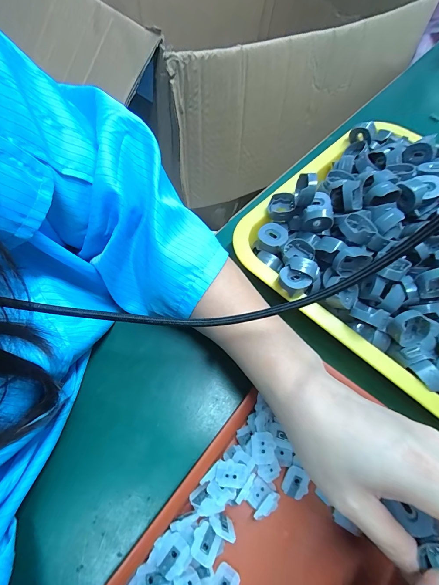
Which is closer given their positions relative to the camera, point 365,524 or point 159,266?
point 365,524

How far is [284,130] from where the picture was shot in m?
0.46

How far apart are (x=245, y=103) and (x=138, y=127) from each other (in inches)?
9.03

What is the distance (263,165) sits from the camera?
1.578 feet

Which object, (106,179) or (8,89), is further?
(106,179)

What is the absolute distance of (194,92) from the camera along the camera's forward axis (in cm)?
35.1

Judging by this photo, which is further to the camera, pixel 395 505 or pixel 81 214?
pixel 81 214

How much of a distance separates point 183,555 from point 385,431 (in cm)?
14.6

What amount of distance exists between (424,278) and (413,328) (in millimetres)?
43

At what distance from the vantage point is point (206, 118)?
0.38 meters

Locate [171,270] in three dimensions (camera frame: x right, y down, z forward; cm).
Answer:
(-3.7, -1.7, 21.1)

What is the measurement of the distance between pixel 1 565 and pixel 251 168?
517 mm

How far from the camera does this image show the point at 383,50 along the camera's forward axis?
463mm

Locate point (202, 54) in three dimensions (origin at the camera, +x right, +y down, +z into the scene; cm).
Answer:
(-2.1, -27.1, 32.8)

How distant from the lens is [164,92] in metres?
0.35

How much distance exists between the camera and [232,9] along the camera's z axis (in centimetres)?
81.1

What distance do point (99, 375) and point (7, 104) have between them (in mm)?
192

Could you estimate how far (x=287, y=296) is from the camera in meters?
0.25

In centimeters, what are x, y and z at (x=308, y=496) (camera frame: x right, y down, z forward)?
(6.5, 15.0, 20.1)

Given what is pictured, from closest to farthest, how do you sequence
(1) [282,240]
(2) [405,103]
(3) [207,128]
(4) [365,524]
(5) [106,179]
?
1. (4) [365,524]
2. (5) [106,179]
3. (1) [282,240]
4. (3) [207,128]
5. (2) [405,103]

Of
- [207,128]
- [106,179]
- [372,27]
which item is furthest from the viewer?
[372,27]

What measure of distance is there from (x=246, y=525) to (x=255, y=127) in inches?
18.44

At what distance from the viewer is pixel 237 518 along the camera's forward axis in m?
0.19
